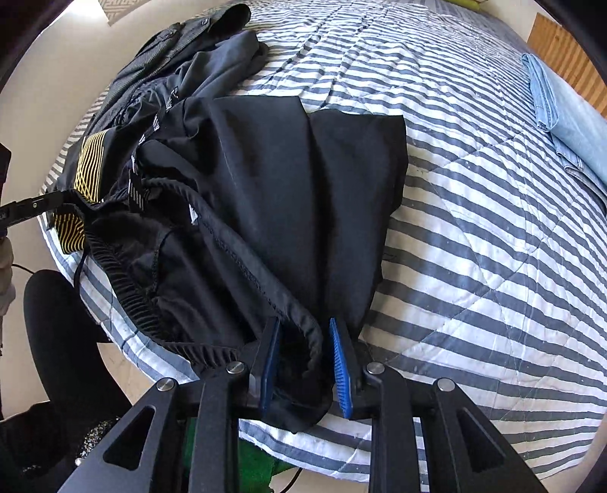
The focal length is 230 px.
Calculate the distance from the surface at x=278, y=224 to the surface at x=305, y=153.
2.0 in
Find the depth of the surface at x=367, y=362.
3.2 in
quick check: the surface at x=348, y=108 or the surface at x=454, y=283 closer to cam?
The surface at x=454, y=283
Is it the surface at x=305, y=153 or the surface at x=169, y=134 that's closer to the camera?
The surface at x=305, y=153
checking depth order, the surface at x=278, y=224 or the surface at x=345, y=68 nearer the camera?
The surface at x=278, y=224
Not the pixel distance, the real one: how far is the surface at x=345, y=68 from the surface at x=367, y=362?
10.8 in
